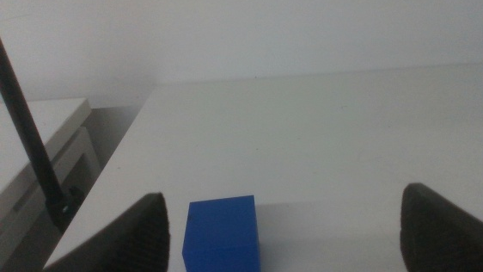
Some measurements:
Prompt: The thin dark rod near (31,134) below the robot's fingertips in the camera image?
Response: no

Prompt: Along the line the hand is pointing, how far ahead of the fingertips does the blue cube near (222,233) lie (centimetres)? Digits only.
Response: 13.0

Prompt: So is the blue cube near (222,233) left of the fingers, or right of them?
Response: left

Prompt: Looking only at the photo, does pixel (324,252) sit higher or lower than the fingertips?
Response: lower

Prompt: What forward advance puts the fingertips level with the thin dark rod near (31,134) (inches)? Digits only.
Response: 12.6

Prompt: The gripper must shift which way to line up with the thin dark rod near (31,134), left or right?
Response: left

